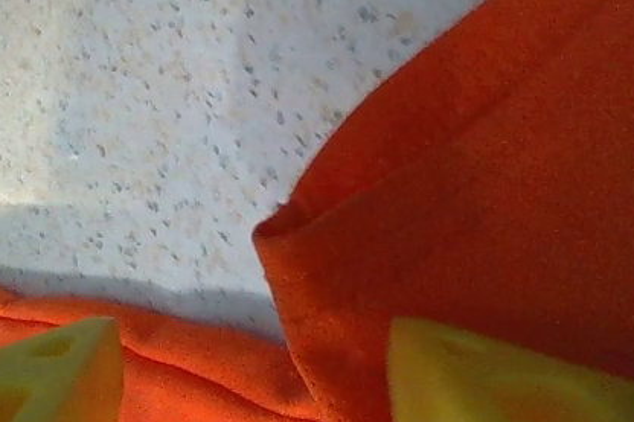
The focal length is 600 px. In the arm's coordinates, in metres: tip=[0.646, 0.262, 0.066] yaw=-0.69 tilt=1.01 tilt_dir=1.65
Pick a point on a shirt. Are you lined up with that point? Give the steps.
Shirt: pixel (547, 151)
Going straight down, the gripper lands at: (384, 327)
Error right in the image: about 0.033 m
Error up in the image: about 0.030 m
Image right, in the arm's axes = (cos(yaw), sin(yaw)) = (cos(-0.69), sin(-0.69)) = (0.771, -0.637)
Image up, in the arm's axes = (-sin(yaw), cos(yaw)) = (0.637, 0.771)
Move = error right * image right + error up * image up = 0.033 * (0.771, -0.637) + 0.030 * (0.637, 0.771) = (0.045, 0.002) m
Target = tip + move = (0.646, 0.262) + (0.045, 0.002) = (0.691, 0.264) m
Distance to move = sqrt(0.045^2 + 0.002^2) = 0.045 m
Lined up (within 0.02 m)? 0.045 >= 0.02, so no
